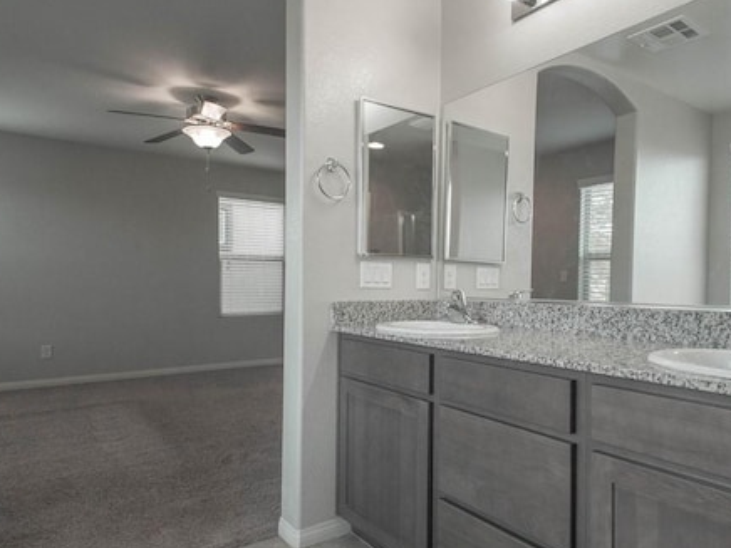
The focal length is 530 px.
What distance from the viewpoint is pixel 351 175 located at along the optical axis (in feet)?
7.24

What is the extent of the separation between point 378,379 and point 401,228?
0.72 m

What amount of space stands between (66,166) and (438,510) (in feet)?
17.2

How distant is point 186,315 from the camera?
614 centimetres

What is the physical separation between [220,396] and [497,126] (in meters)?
3.65

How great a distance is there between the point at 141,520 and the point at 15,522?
1.71ft

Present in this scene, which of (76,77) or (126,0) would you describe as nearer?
(126,0)

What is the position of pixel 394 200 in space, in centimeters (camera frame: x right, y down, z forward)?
(14, -33, 233)

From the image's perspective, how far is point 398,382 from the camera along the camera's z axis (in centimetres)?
182

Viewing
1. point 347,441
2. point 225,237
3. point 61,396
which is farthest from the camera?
point 225,237

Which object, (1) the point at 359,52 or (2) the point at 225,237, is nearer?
(1) the point at 359,52

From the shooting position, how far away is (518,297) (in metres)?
2.16

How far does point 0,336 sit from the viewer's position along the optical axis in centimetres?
531

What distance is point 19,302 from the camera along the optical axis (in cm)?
536

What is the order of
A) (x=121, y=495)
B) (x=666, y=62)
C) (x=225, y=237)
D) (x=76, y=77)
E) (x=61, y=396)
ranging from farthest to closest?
(x=225, y=237), (x=61, y=396), (x=76, y=77), (x=121, y=495), (x=666, y=62)

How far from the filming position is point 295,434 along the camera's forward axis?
84.9 inches

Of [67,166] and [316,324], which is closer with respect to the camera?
[316,324]

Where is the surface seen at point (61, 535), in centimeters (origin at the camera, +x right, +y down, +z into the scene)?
(-120, 105, 231)

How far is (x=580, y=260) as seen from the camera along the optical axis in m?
1.89

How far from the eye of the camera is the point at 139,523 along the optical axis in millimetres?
2381

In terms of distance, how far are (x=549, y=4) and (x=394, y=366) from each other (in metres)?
1.48

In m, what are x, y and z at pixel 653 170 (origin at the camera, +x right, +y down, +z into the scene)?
(0.97, -0.35, 1.66)

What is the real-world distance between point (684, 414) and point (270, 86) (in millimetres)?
3591
